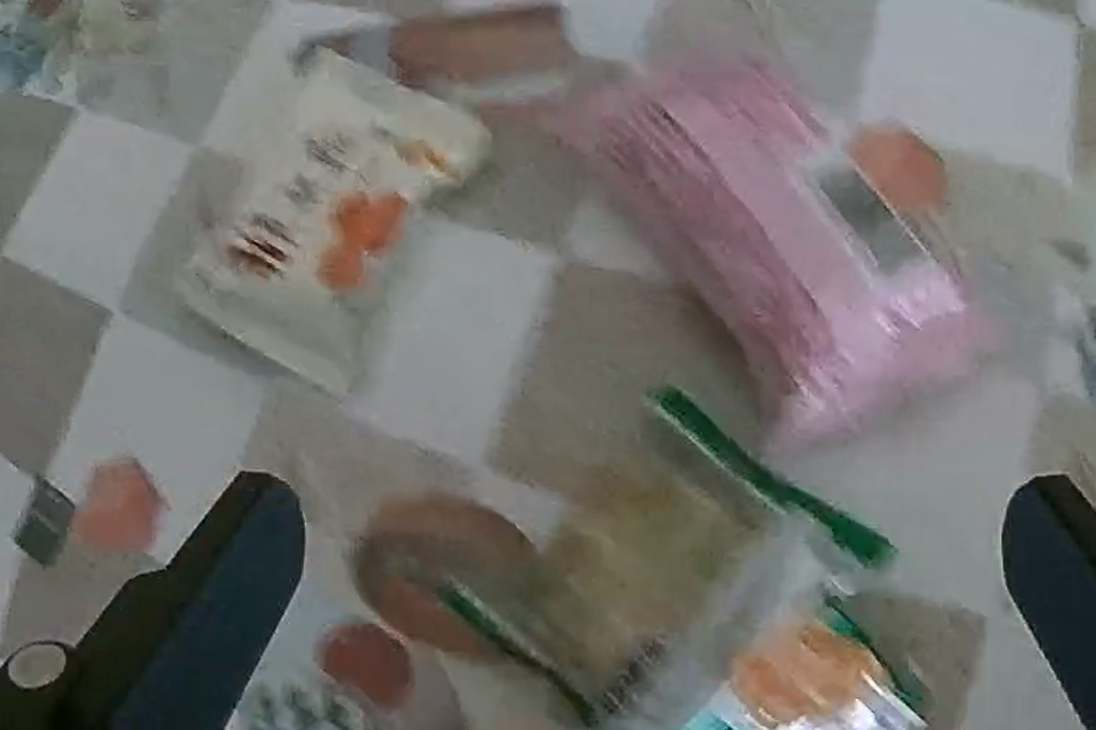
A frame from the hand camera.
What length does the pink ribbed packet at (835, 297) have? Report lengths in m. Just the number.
0.100
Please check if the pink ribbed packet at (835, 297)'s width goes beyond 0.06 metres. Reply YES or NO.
NO
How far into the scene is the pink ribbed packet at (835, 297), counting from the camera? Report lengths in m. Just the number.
0.185
